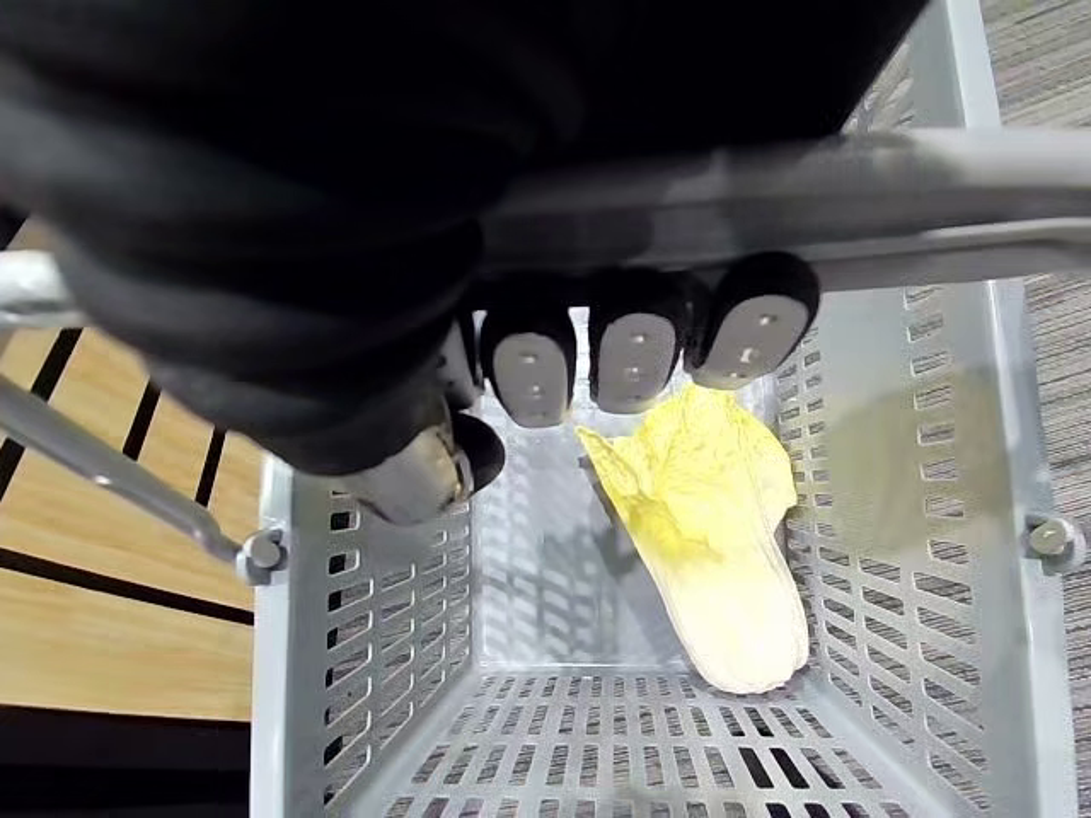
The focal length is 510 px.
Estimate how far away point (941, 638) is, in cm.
18.4
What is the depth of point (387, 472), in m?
0.082
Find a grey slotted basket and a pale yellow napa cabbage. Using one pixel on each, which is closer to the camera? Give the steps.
Grey slotted basket: pixel (479, 663), depth ≈ 33.2 cm
Pale yellow napa cabbage: pixel (699, 486), depth ≈ 29.7 cm
Depths: 29.7 < 33.2
Answer: pale yellow napa cabbage
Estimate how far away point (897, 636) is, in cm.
21.1
